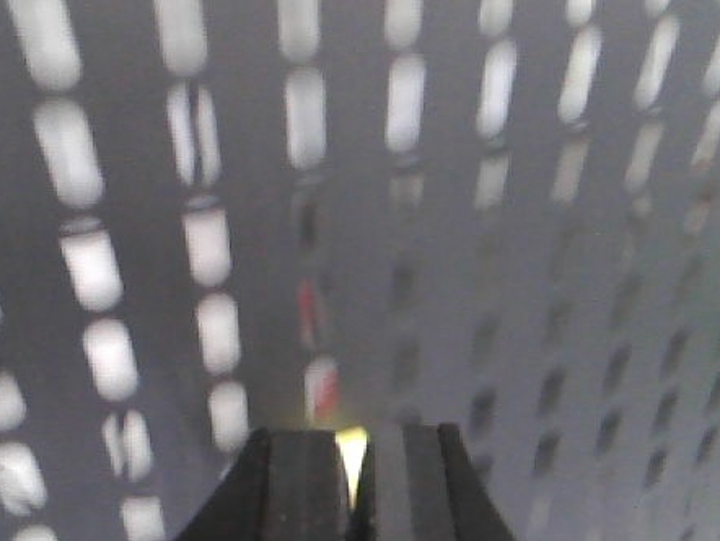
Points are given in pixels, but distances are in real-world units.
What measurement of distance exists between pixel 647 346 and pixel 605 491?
0.121 feet

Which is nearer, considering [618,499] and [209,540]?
[209,540]

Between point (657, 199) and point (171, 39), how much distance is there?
3.81 inches

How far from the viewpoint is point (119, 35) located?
10.4 centimetres

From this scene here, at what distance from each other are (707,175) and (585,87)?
3.9 cm

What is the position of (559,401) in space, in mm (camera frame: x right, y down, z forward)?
(41, 27, 164)

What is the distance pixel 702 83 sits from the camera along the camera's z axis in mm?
149

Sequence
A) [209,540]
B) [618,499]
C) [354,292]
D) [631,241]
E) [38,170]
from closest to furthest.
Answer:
[209,540] < [38,170] < [354,292] < [631,241] < [618,499]

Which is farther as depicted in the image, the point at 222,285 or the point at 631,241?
the point at 631,241

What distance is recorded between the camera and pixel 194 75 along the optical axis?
110 millimetres

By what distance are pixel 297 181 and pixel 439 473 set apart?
0.162ft

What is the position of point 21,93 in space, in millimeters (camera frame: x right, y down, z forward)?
(-43, -22, 102)

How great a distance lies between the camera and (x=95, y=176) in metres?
0.109

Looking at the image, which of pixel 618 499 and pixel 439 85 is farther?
pixel 618 499

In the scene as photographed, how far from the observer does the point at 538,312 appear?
15.2 centimetres

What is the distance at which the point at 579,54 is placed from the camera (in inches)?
5.29

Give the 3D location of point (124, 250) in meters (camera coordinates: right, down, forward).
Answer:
(-0.034, -0.003, 0.115)

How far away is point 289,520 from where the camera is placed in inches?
3.37

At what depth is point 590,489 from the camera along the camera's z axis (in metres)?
0.180

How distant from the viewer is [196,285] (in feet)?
0.399

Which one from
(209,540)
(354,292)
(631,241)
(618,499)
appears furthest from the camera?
(618,499)
